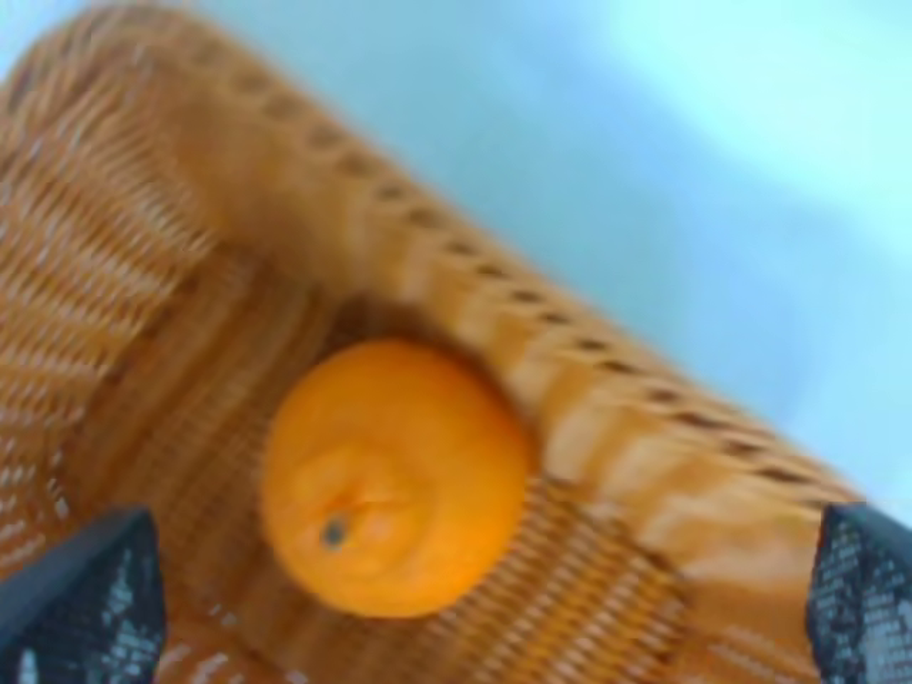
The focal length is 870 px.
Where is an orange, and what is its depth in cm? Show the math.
Position in the image: (401, 456)
Edges: (360, 614), (427, 347)
Span in the image = √((427 - 360)² + (614 - 347)²) = 275 px
Actual span ≈ 7.8 cm
Depth = focal length · actual span / span in the image = 870 · 7.8 / 275 = 24.7 cm
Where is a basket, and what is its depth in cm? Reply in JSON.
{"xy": [204, 235], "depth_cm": 29.2}
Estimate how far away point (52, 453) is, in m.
0.30
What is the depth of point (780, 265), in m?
0.29
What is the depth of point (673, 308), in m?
0.29
